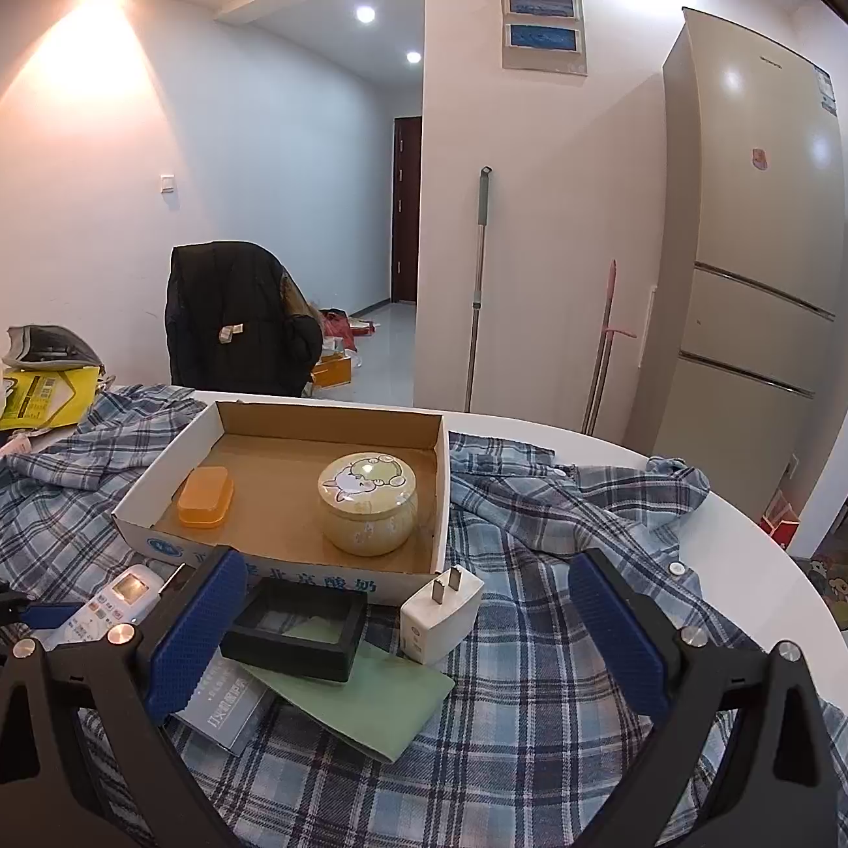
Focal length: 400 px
Prompt: First claim: the pale green card @ (389, 696) is closer to the camera than the cartoon lid. Second claim: the cartoon lid is closer to the camera than the pale green card @ (389, 696). Which should be accepted, the second claim or the first claim?
A. the second claim
B. the first claim
Response: B

Prompt: If detections are sorted by top-left-origin y in descending order, which comes first, the pale green card @ (389, 696) or the cartoon lid?
A. the pale green card
B. the cartoon lid
Response: A

Prompt: Is it false that the cartoon lid is closer to the camera than the pale green card @ (389, 696)?
A. no
B. yes
Response: B

